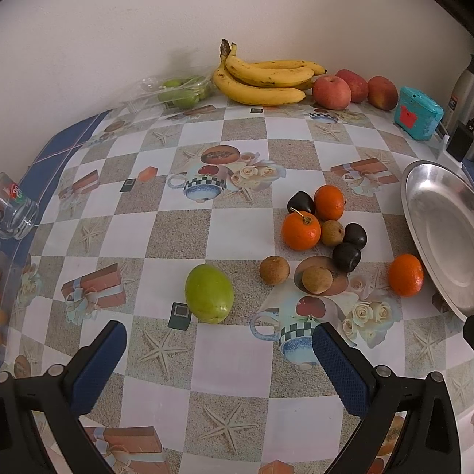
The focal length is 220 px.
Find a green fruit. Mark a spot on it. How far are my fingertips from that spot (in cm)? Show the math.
Where the fingertips would meet: pixel (217, 315), depth ≈ 13.1 cm
Green fruit: pixel (208, 288), depth ≈ 16.7 cm
Forward = object depth − fingertip depth = 16.7 − 13.1 = 3.6 cm
Right of the fingertips ≈ -0.6 cm
Down from the fingertips ≈ -1.1 cm
Total distance = √(forward² + right² + down²) = √(3.6² + (-0.6)² + (-1.1)²) = 3.8 cm
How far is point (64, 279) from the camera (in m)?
0.237
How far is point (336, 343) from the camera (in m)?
0.082
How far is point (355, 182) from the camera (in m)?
0.226
